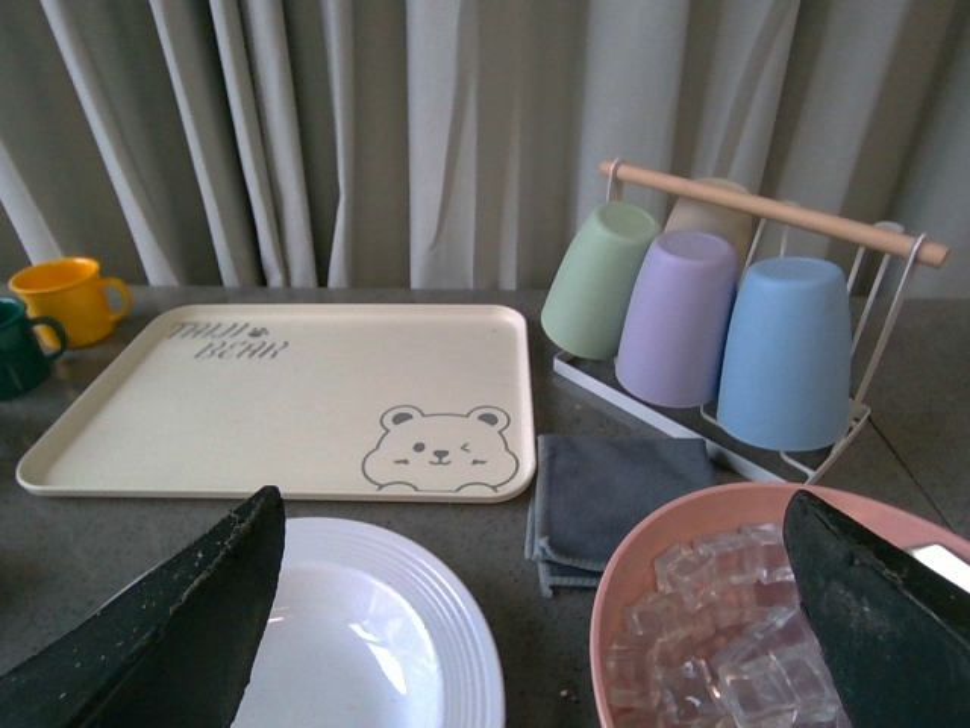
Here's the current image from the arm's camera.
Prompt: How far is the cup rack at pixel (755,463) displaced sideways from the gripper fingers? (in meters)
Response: About 0.184 m right, I think.

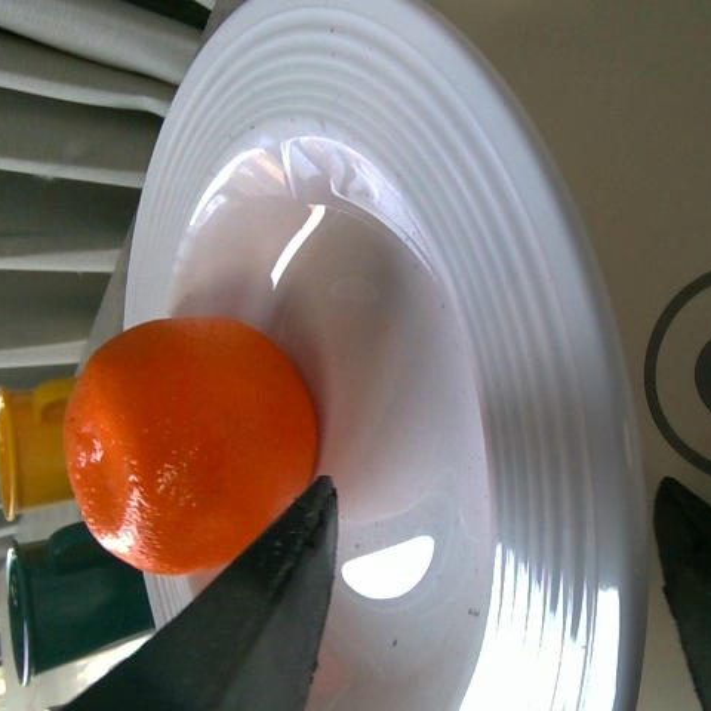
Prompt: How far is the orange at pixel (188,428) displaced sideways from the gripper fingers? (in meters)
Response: About 0.071 m left, I think.

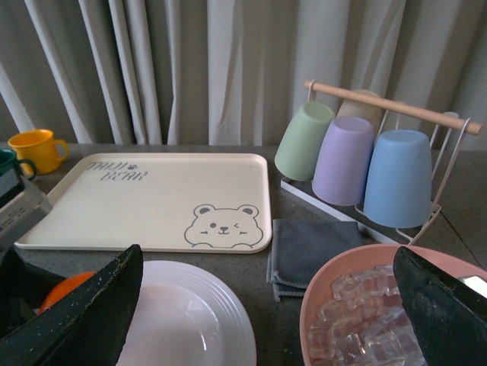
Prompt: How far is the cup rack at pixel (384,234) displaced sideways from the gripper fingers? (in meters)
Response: About 0.191 m right, I think.

